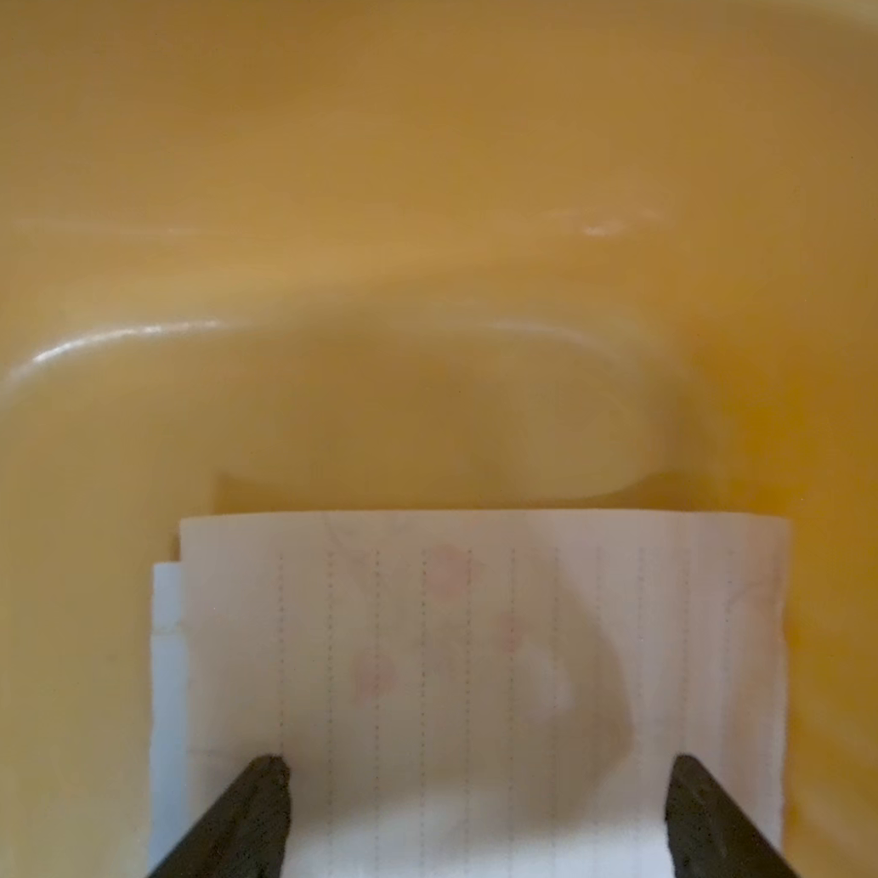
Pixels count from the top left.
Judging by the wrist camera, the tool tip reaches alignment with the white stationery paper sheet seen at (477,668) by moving up.
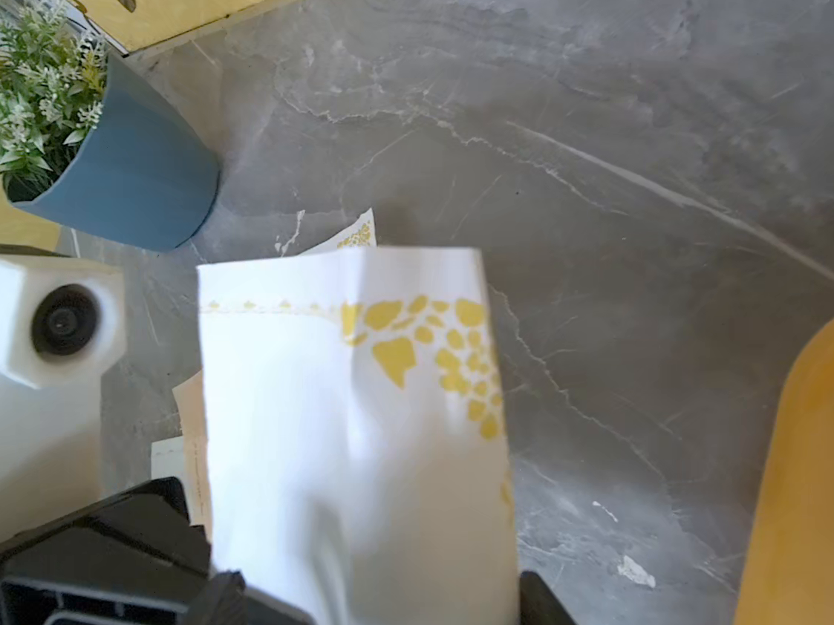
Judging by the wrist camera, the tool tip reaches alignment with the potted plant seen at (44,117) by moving up.
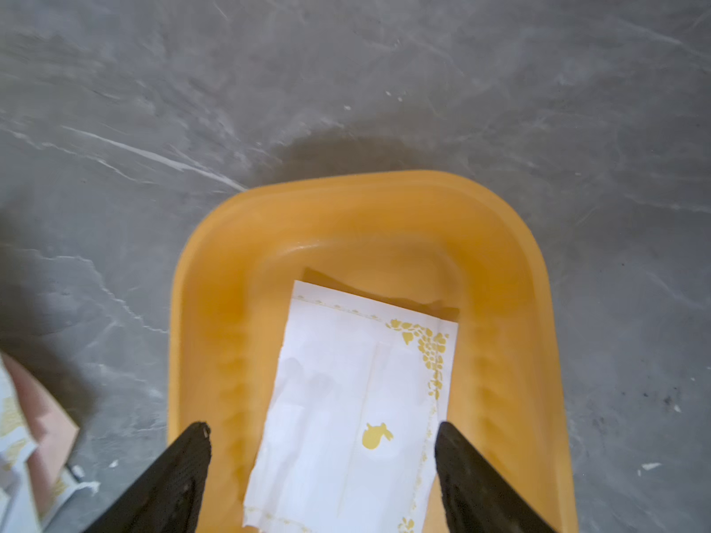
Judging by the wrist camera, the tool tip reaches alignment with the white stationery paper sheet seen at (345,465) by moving down.
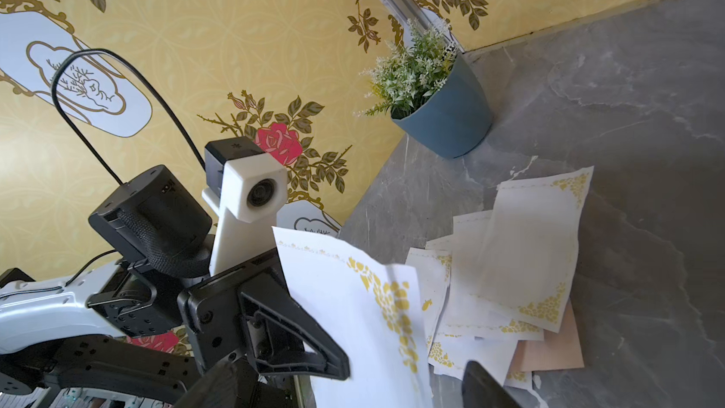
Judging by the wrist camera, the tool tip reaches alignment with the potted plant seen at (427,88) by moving up.
